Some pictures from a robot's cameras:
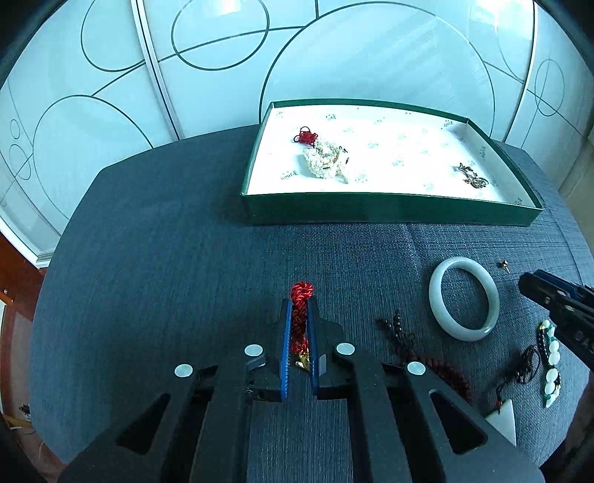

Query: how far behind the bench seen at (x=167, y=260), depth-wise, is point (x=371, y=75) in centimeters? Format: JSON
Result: {"result_cm": 9.2}
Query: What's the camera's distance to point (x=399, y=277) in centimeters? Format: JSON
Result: {"result_cm": 15.7}
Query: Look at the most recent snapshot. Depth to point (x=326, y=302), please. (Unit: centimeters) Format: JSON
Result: {"result_cm": 15.1}
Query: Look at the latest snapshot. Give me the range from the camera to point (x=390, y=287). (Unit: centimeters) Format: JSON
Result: {"result_cm": 15.3}
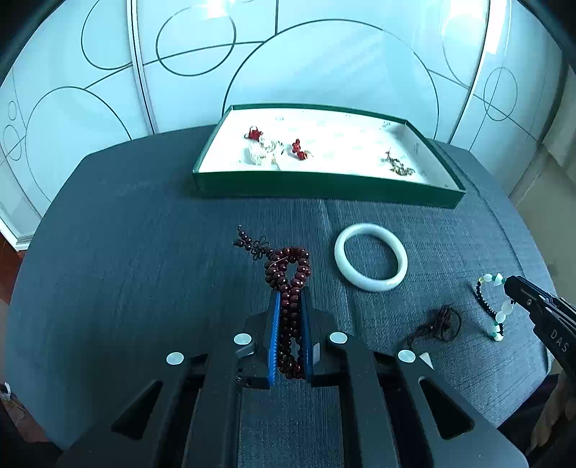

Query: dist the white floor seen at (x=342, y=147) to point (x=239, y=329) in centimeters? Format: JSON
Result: {"result_cm": 28.3}
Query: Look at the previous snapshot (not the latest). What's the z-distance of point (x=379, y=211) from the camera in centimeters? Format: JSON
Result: {"result_cm": 17.4}
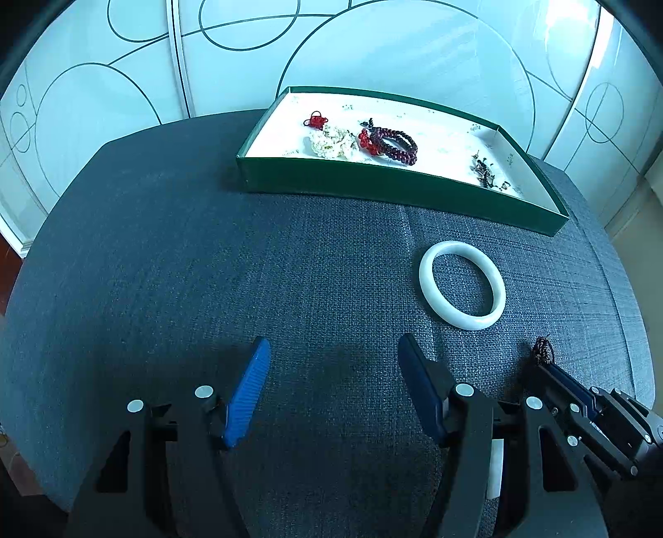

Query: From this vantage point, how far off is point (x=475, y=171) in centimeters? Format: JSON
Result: {"result_cm": 25.0}
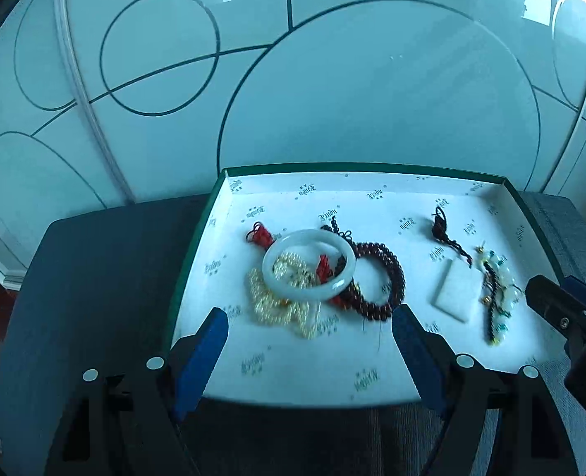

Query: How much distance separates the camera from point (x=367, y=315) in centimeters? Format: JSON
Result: {"result_cm": 17.1}
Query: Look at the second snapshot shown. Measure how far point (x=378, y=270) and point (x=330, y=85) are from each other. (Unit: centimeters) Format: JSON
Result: {"result_cm": 35.7}
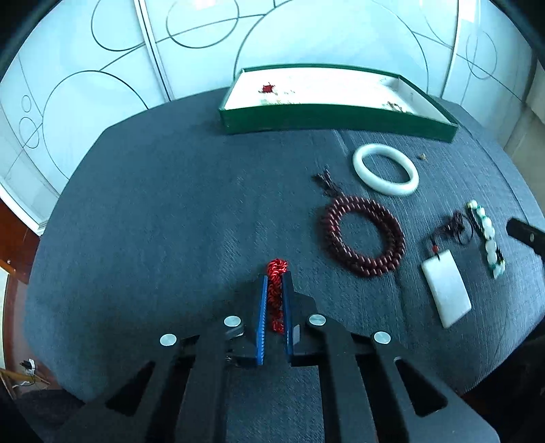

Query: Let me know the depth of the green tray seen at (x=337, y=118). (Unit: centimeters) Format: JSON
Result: {"result_cm": 21.0}
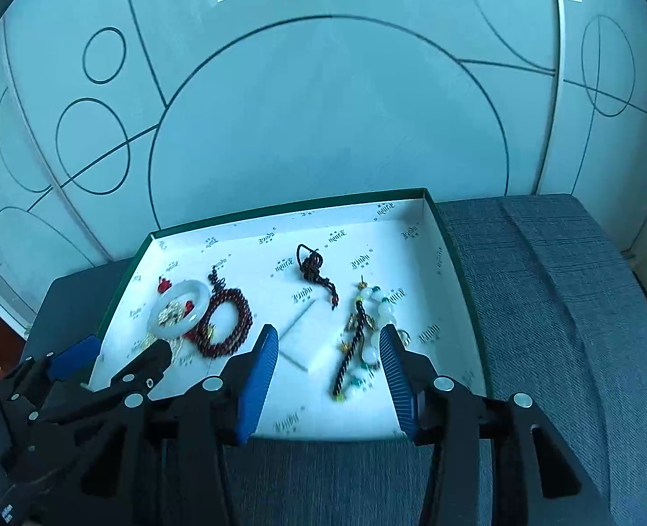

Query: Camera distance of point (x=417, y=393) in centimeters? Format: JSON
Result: {"result_cm": 7.4}
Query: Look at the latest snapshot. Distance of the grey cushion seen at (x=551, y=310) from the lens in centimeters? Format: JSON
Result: {"result_cm": 17.0}
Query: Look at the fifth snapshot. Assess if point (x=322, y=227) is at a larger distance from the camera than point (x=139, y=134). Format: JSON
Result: {"result": false}
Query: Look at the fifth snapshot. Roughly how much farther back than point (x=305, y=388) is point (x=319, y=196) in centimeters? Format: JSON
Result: {"result_cm": 7.4}
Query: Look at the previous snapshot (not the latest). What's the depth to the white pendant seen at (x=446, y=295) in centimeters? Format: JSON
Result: {"result_cm": 10.9}
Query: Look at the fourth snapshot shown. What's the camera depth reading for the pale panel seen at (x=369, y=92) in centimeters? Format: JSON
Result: {"result_cm": 22.4}
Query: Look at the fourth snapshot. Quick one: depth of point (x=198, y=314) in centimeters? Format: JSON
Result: {"result_cm": 18.5}
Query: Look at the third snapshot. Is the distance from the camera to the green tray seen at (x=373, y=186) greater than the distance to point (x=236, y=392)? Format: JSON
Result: {"result": true}
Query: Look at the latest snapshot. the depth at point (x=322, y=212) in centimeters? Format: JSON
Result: {"result_cm": 27.3}
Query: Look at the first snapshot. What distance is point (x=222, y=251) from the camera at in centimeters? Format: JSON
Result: {"result_cm": 18.1}
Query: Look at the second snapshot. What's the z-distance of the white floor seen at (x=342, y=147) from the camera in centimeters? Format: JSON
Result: {"result_cm": 30.5}
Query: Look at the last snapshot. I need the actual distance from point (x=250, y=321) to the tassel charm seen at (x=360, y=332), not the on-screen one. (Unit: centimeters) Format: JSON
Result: {"result_cm": 9.3}
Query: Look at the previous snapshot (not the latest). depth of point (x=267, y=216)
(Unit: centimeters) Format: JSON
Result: {"result_cm": 16.4}
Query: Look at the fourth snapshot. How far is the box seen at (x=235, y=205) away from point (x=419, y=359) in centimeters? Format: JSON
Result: {"result_cm": 22.7}
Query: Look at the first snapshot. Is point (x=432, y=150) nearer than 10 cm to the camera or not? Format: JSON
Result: {"result": false}
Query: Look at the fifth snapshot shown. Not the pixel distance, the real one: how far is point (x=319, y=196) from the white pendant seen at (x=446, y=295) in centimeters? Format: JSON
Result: {"result_cm": 13.3}
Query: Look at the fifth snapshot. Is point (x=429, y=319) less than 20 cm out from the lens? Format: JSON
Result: {"result": true}
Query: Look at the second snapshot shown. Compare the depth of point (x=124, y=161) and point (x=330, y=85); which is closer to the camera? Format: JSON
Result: {"result": "point (x=124, y=161)"}
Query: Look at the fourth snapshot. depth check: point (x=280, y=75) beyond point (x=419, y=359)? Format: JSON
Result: {"result": true}
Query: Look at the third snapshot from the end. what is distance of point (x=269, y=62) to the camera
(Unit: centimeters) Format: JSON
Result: {"result_cm": 20.2}
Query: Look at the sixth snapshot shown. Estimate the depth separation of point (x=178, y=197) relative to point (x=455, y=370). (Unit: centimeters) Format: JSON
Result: {"result_cm": 15.3}
